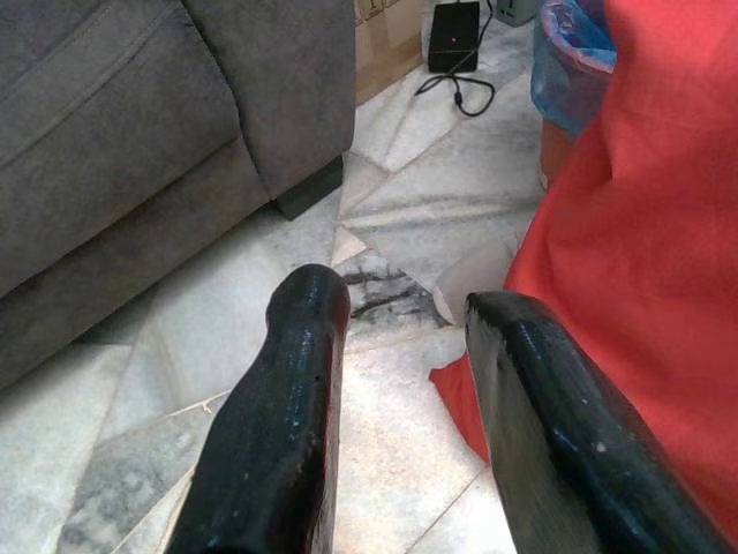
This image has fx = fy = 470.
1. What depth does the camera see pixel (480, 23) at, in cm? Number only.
103.3
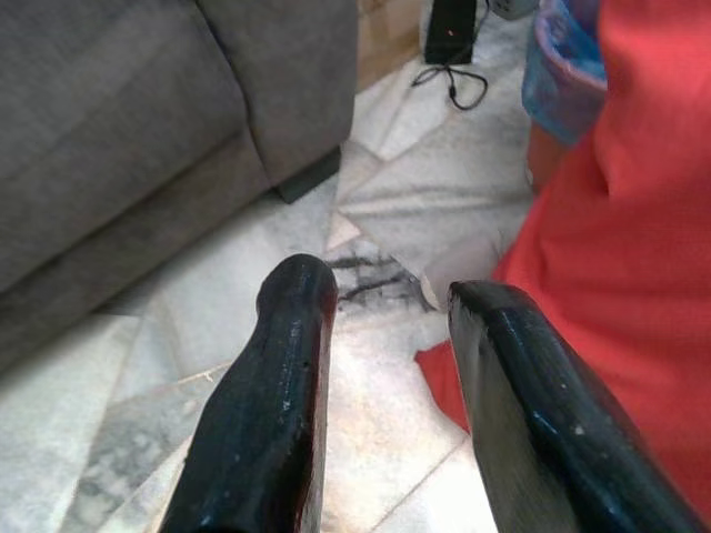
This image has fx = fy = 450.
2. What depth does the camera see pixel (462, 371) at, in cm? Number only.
9.4
